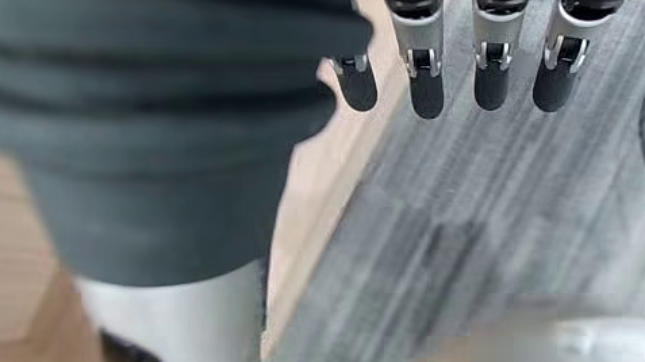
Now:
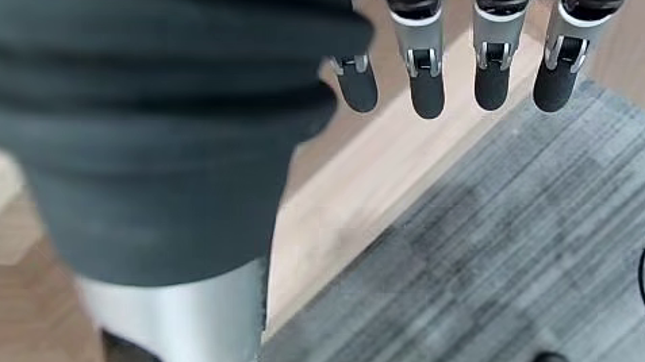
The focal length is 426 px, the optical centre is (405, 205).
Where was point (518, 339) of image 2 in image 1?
[512, 232]
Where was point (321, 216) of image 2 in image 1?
[292, 186]
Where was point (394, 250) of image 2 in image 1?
[372, 197]
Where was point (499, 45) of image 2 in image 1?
on the gripper
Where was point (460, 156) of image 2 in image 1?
[401, 89]
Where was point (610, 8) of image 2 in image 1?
on the gripper
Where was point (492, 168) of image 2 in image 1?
hidden
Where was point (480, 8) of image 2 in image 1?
on the gripper
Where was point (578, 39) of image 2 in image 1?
on the gripper
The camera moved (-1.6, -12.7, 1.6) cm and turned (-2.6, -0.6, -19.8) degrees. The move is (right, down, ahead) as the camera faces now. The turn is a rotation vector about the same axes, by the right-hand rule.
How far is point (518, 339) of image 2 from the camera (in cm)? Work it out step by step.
In image 1: (512, 232)
Lens distortion: small
With the camera's turn undone = (512, 232) rotated by (2.6, 0.6, 19.8) degrees = (504, 248)
Parallax in y = 248 - 339 = -91 px
Pixels from centre = 248 - 205 = 43 px
Depth = (focal length * move down - pixels from centre * move ahead) / parallax = (426 * (-12.7) - 43 * 1.6) / (-91) = (-5410.2 - 68.8) / (-91) = -5479 / (-91) = 60.2 cm
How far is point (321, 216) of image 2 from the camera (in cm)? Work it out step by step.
In image 1: (292, 186)
Lens distortion: small
With the camera's turn undone = (292, 186) rotated by (2.6, 0.6, 19.8) degrees = (313, 130)
Parallax in y = 130 - 216 = -86 px
Pixels from centre = 130 - 205 = -75 px
Depth = (focal length * move down - pixels from centre * move ahead) / parallax = (426 * (-12.7) - (-75) * 1.6) / (-86) = (-5410.2 - (-120)) / (-86) = -5290.2 / (-86) = 61.5 cm
